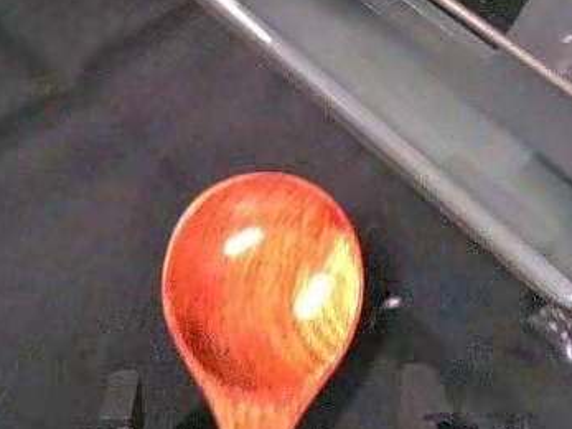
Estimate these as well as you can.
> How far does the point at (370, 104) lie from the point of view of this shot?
Around 0.247 metres.
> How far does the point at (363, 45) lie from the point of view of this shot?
Around 0.258 metres.
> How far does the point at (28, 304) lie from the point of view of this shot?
Around 0.206 metres.
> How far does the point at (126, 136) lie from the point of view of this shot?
Around 0.235 metres.
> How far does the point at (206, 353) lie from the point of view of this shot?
Around 0.196 metres.
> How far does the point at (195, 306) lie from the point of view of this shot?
Around 0.200 metres.
